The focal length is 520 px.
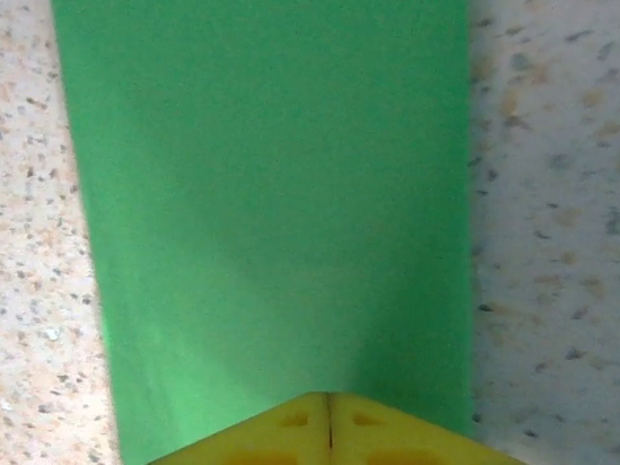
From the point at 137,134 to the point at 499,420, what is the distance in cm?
9.9

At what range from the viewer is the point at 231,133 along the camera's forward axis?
10.8cm

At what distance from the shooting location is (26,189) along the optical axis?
0.144 meters

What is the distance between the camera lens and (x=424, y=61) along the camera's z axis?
8.8 cm

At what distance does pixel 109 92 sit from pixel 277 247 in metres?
0.057

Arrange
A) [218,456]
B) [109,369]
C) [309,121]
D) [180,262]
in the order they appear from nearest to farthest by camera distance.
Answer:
1. [218,456]
2. [309,121]
3. [180,262]
4. [109,369]

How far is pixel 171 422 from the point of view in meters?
0.135

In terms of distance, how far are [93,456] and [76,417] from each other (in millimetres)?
13

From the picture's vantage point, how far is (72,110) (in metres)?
0.130

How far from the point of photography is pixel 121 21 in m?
0.117

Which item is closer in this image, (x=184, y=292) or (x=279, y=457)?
(x=279, y=457)

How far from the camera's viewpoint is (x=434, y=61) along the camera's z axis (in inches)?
3.44

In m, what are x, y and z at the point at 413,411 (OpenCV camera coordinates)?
(0.021, 0.036, 0.102)

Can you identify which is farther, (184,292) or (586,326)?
(184,292)

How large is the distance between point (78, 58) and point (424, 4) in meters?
0.085

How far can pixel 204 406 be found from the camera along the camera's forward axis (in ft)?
0.418

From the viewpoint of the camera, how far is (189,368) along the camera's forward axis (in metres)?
0.127

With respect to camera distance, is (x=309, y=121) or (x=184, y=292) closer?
(x=309, y=121)

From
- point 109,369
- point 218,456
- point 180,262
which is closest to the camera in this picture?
point 218,456

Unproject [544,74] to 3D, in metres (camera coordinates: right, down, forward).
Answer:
(0.038, -0.025, 0.081)

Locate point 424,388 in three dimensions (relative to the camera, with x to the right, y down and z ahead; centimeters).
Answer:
(2.2, 3.0, 10.0)

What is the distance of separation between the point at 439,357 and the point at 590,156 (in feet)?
0.147
